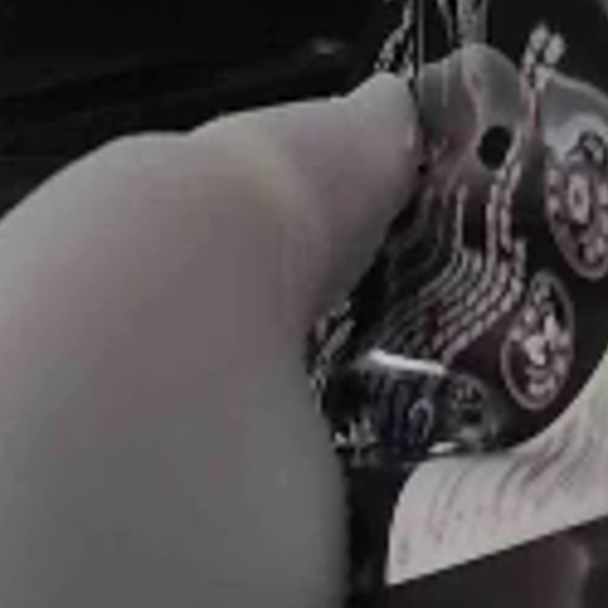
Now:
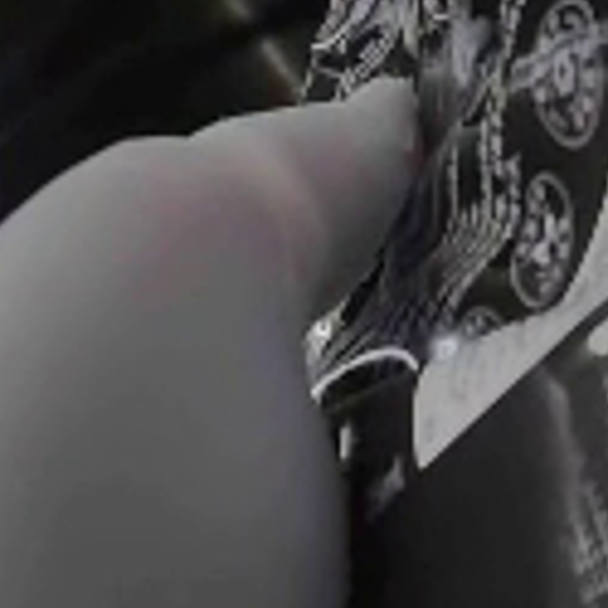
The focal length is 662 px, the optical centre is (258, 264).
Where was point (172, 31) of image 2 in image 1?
out of view
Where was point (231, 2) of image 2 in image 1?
out of view
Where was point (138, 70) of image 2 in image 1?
out of view
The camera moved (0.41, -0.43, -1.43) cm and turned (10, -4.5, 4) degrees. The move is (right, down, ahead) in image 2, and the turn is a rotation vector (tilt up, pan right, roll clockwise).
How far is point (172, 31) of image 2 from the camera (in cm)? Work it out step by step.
Match in image 1: out of view, so can't triangulate
Estimated depth ≈ 137.3 cm
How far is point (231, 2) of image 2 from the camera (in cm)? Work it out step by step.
Match in image 1: out of view, so can't triangulate
Estimated depth ≈ 130.5 cm
